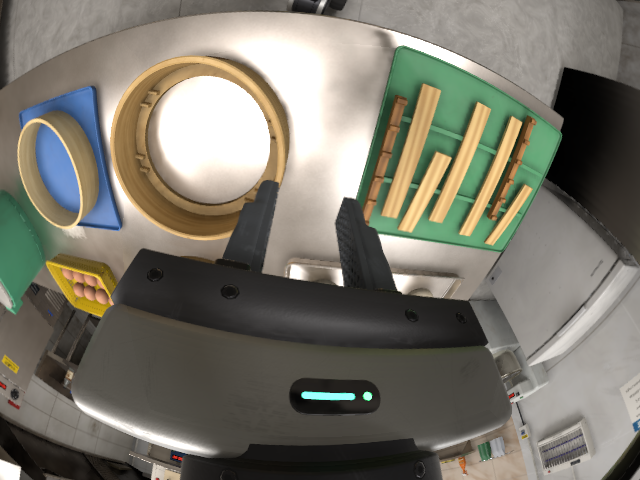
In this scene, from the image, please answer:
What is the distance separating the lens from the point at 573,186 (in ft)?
2.65

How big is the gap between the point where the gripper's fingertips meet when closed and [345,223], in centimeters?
3.0

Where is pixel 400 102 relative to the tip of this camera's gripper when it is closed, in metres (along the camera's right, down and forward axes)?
(0.113, -0.158, 0.133)

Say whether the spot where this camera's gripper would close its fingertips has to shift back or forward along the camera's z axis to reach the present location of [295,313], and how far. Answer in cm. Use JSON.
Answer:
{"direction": "back", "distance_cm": 9.2}

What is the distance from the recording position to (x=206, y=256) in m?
0.47

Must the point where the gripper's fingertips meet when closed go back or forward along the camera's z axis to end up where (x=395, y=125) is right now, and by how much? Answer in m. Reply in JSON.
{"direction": "forward", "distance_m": 0.158}

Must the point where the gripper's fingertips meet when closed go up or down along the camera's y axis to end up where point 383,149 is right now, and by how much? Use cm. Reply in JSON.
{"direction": "up", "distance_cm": 10.5}

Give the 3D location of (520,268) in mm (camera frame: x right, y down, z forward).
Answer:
(1392, 198, 1345)

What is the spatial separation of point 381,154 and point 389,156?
0.01m

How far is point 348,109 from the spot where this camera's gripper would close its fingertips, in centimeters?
23.5

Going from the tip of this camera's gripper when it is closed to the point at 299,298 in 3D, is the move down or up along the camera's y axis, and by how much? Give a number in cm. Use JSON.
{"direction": "down", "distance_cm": 3.7}

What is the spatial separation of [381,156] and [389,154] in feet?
0.04

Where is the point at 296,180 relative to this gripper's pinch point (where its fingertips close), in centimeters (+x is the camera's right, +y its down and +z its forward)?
(-3.0, -7.1, 23.2)

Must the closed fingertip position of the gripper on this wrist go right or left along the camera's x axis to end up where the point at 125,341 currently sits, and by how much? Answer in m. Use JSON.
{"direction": "left", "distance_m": 0.033}

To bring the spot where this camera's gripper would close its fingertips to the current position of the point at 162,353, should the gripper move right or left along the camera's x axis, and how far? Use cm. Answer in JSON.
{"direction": "left", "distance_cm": 2.4}

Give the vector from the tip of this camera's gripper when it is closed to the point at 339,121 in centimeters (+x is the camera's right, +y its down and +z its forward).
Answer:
(3.5, -14.5, 17.7)

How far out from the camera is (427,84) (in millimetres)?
286

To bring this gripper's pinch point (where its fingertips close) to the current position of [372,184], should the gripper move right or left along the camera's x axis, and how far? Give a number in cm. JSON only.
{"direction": "right", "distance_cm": 8.6}

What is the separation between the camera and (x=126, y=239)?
0.44 metres

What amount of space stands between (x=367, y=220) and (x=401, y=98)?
0.20 metres
